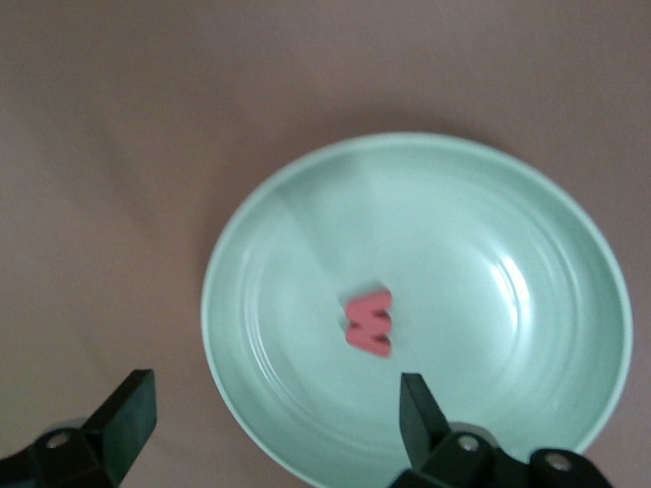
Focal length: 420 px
the green plate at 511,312 lateral offset from jaws:
right: 11.1 centimetres
the green plate height off gripper centerline, wrist view:
up: 1.5 centimetres
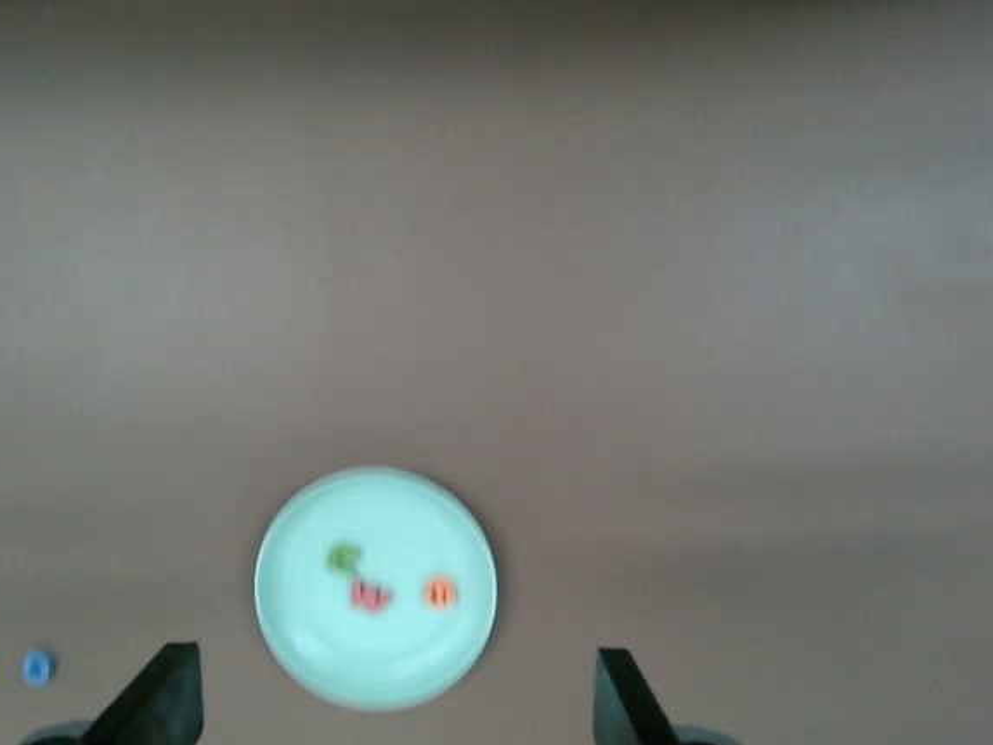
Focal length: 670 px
the plate at 376,579 lateral offset from jaws:
left: 4.5 centimetres
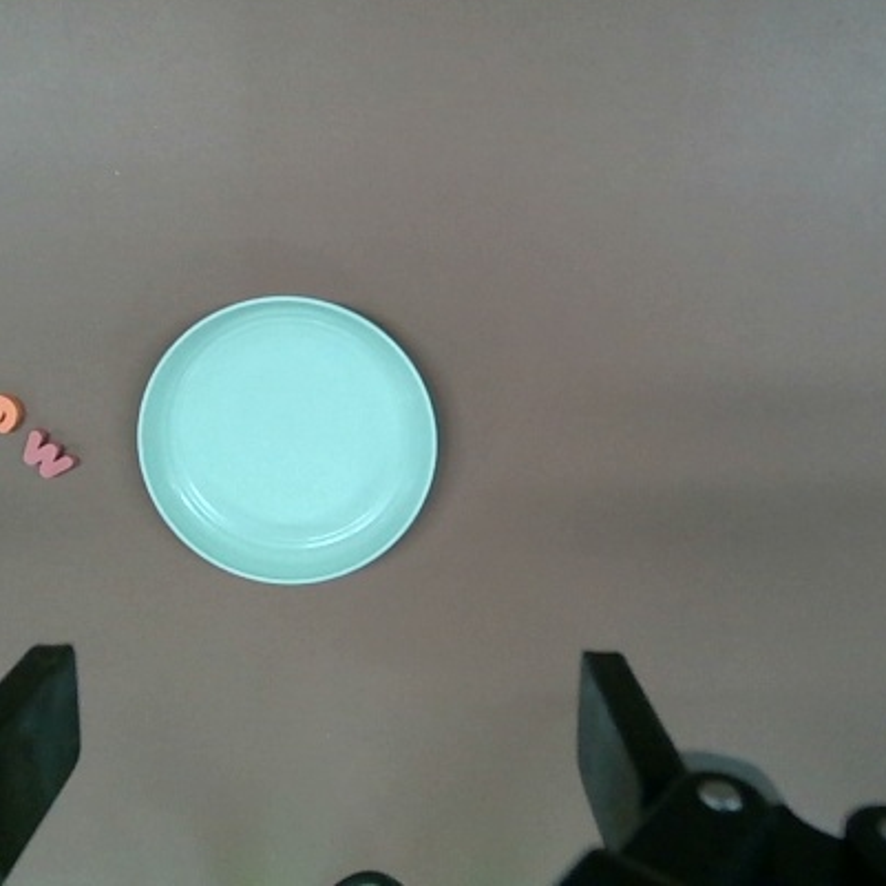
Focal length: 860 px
the plate at 286,431 lateral offset from jaws:
left: 5.8 centimetres
